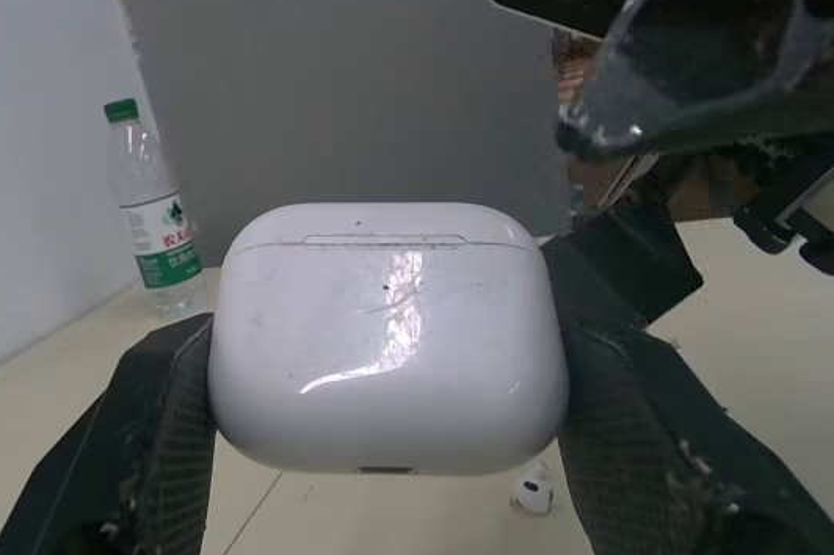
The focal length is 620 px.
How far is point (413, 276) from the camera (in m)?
0.09
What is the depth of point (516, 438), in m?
0.08
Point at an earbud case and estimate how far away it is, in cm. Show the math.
Location: (386, 336)
Edges: (212, 339), (560, 339)
Size in pixels = 560 − 212 = 348 px
Real size ≈ 4.9 cm
Depth = focal length × real size / size in pixels = 620 × 4.9 / 348 = 8.7 cm
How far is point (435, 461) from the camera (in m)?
0.08
